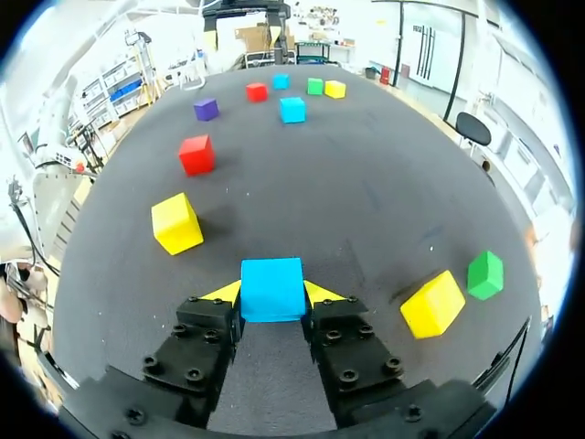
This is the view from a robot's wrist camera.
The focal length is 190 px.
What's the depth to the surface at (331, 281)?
Approximately 121 millimeters.
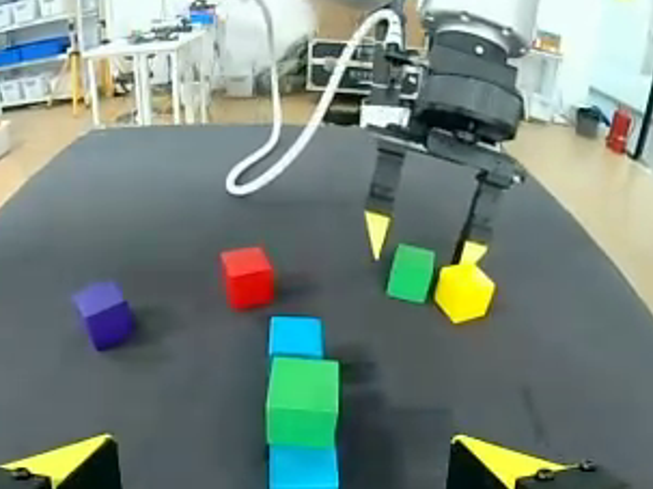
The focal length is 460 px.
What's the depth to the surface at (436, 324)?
Approximately 319 millimeters.
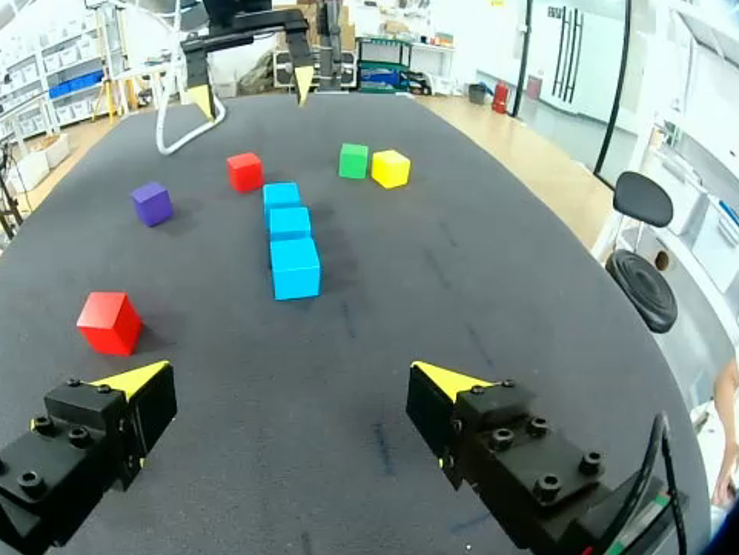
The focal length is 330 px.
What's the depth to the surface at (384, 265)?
Approximately 258 millimeters.
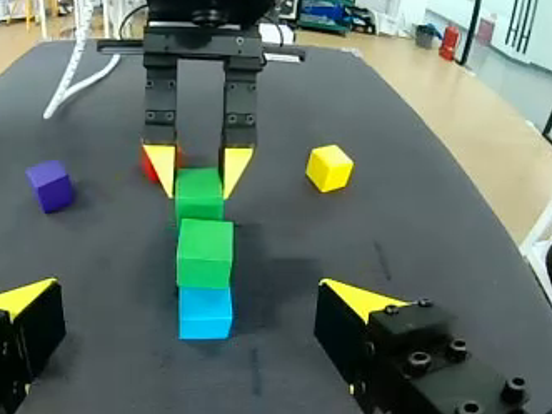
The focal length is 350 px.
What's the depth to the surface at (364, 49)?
Approximately 3362 millimeters.
